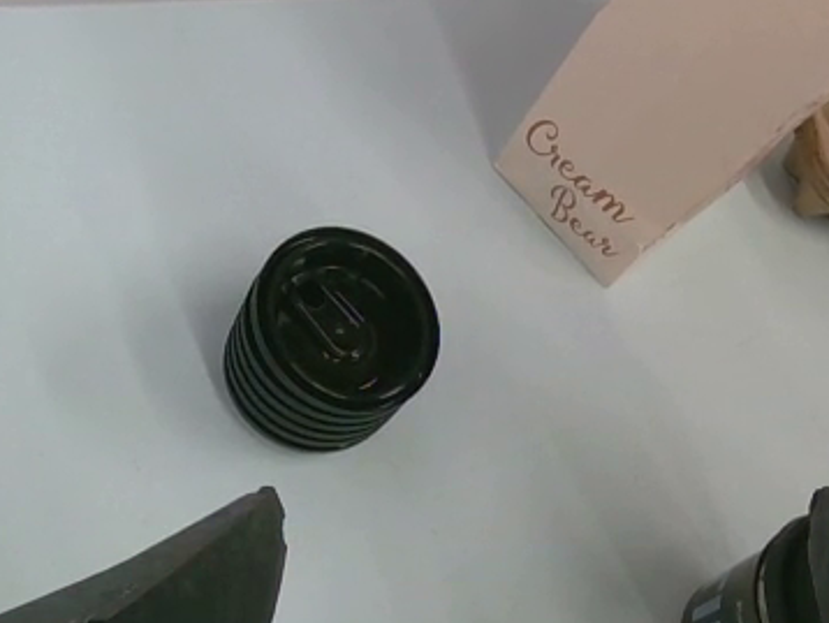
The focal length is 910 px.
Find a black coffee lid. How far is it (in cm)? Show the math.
Pixel: (336, 336)
Edge pixels: (285, 441), (384, 245)
Span in the image = sqrt((384 - 285)^2 + (441 - 245)^2) = 220 px
Physical span ≈ 10.5 cm
Depth = focal length * physical span / span in the image = 910 * 10.5 / 220 = 43.4 cm
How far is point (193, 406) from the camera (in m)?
0.445
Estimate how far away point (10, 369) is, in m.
0.415
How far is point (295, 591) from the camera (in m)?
0.433
